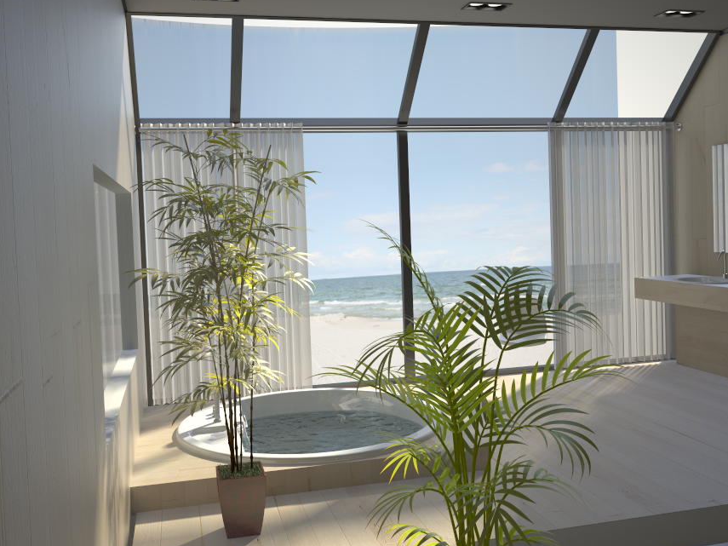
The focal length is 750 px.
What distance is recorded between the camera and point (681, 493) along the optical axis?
3580mm

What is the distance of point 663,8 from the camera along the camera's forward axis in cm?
526

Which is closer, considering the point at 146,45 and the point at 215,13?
the point at 215,13

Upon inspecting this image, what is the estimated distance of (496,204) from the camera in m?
16.5

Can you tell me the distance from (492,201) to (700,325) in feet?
34.5

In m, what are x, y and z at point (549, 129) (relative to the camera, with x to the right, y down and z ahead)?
(1.55, -1.20, 6.27)

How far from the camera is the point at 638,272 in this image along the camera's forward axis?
6.55m

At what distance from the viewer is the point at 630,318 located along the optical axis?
21.3 feet

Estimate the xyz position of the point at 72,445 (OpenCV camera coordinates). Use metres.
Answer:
(-0.70, 0.41, 1.82)

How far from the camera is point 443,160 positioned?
16506mm

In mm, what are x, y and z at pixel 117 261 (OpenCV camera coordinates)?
(-1298, -59, 3965)

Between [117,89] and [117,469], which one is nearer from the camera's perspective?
[117,469]

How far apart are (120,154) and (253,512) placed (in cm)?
191

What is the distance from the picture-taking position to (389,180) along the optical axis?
16.5 m

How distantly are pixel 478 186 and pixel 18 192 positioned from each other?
15645mm

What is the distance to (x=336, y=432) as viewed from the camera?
15.6 ft

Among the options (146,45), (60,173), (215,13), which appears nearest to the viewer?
(60,173)

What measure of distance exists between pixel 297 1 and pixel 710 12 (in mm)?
3001

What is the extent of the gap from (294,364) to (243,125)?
1872 mm

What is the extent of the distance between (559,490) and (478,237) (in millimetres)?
13165

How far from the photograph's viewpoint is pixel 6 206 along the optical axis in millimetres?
1206

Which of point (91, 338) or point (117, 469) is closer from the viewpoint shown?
point (91, 338)

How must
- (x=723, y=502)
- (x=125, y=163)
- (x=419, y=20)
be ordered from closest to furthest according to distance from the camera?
(x=723, y=502) → (x=125, y=163) → (x=419, y=20)
